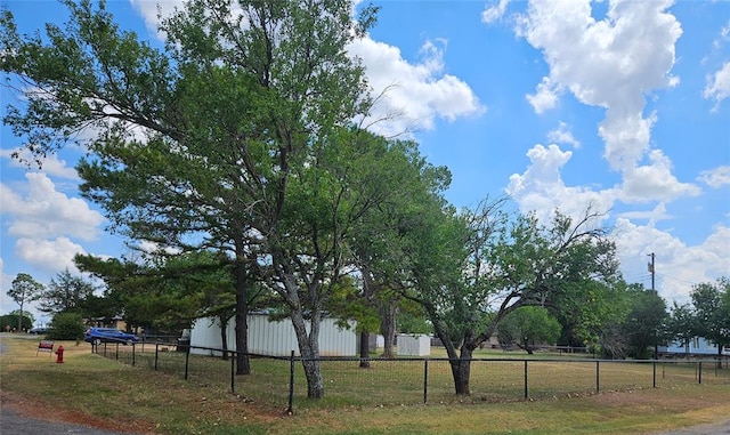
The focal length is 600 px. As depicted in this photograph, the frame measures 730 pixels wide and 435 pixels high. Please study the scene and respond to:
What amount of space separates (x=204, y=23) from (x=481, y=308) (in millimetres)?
10756

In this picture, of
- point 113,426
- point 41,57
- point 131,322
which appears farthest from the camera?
point 131,322

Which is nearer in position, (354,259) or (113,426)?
(113,426)

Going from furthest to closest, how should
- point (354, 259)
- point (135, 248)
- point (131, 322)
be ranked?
1. point (131, 322)
2. point (135, 248)
3. point (354, 259)

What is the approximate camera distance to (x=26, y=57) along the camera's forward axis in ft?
45.9

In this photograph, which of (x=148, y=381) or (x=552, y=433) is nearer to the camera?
(x=552, y=433)

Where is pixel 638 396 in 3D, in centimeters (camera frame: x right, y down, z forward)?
(819, 537, 1803)

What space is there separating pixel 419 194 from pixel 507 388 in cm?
701

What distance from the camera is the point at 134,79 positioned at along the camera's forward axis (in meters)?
14.5

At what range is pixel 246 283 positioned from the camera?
79.0 ft

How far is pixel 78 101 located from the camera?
13.9 meters

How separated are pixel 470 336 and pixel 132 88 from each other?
37.6 feet

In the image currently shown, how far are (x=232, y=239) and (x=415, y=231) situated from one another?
5678 mm

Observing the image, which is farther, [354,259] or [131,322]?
[131,322]

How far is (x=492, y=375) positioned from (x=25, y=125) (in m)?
18.9

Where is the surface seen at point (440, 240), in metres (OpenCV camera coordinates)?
(2.11, 0.63, 16.72)

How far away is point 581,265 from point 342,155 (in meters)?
8.01

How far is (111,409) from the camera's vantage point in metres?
12.9

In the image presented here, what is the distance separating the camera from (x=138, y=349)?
35.9 meters

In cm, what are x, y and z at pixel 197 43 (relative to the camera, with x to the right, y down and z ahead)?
(-402, -417, 1448)

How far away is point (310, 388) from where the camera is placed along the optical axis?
47.6ft

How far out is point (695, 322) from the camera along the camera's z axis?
45.9 metres

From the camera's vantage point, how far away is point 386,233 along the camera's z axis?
16.3 m
